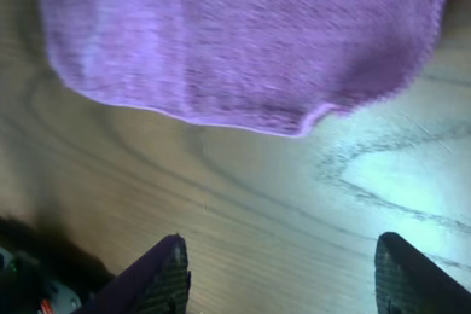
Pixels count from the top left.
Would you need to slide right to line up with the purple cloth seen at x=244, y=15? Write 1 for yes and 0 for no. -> 0
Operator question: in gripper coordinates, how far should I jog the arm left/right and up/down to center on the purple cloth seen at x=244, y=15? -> left 17 mm and up 38 mm
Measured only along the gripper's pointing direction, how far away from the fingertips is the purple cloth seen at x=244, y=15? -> 129 mm
